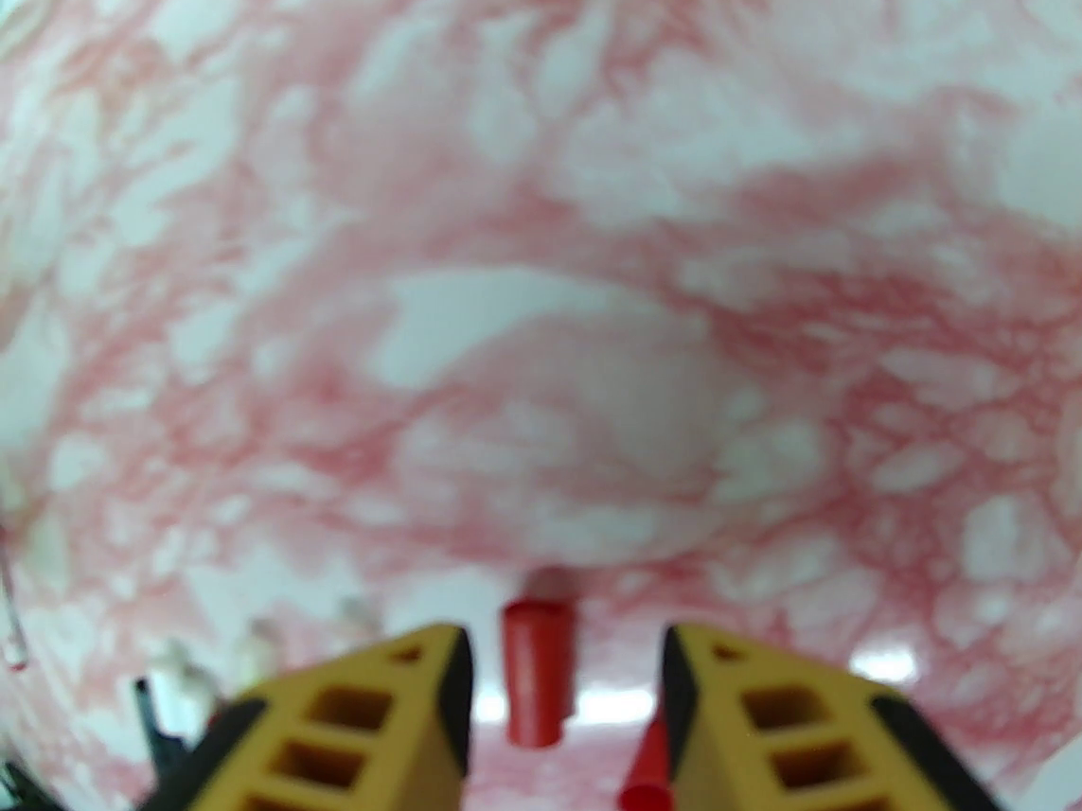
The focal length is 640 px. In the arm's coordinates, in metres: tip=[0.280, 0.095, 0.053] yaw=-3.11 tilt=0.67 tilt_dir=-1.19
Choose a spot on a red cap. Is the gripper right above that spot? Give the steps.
Red cap: pixel (536, 627)
Going straight down, the gripper lands at: (641, 583)
Error right in the image ≈ -0.022 m
Error up in the image ≈ -0.009 m
Image right, in the arm's axes = (cos(yaw), sin(yaw)) = (cos(-3.11), sin(-3.11)) = (-1.000, -0.032)
Image up, in the arm's axes = (-sin(yaw), cos(yaw)) = (0.032, -1.000)
Move = error right × image right + error up × image up = -0.022 × (-1.000, -0.032) + (-0.009) × (0.032, -1.000) = (0.022, 0.010) m
Target = tip + move = (0.280, 0.095) + (0.022, 0.010) = (0.302, 0.105) m
Length of the move = √(0.022² + 0.010²) = 0.024 m
Lined up (within 0.02 m)? 0.024 ≥ 0.02, so no
